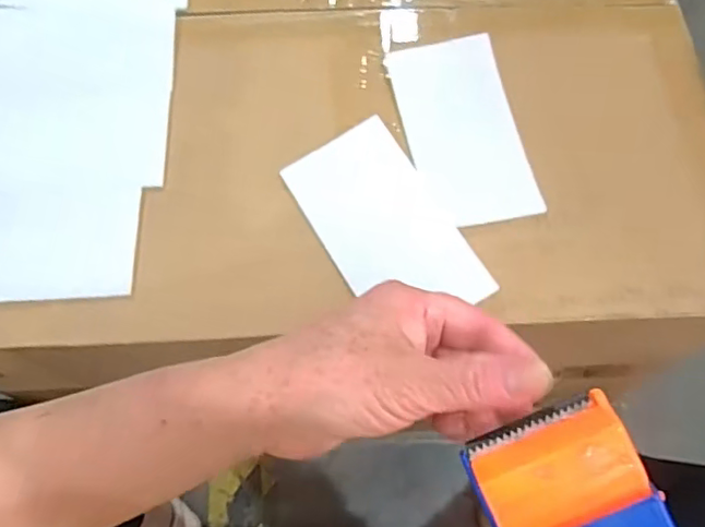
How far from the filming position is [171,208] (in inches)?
16.62

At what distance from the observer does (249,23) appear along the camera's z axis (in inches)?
19.50

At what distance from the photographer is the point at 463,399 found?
23.4 cm

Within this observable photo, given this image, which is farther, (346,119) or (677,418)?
(677,418)

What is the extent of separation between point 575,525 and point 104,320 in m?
0.286

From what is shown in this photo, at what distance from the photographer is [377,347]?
0.801 ft

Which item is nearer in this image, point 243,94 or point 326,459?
point 243,94

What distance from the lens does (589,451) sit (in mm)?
226

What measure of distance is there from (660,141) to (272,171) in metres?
0.268

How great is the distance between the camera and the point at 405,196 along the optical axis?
1.365 ft

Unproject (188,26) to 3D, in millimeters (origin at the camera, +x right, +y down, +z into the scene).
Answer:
(-125, -181, 486)

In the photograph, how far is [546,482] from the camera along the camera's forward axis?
22.8cm

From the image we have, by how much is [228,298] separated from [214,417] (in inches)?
6.67

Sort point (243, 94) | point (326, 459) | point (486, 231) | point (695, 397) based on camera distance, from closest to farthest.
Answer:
point (486, 231) < point (243, 94) < point (326, 459) < point (695, 397)

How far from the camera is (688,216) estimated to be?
0.419 m

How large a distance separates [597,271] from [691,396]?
68.7cm

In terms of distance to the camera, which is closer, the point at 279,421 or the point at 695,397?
the point at 279,421

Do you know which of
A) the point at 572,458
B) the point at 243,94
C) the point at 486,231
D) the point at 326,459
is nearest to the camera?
the point at 572,458

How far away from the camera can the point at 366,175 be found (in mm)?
419

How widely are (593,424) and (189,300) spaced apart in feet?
0.834

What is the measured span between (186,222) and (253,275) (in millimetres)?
60

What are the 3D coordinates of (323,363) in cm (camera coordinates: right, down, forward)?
(-1.1, 3.7, 23.8)

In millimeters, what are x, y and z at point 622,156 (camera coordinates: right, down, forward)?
(183, -72, 431)
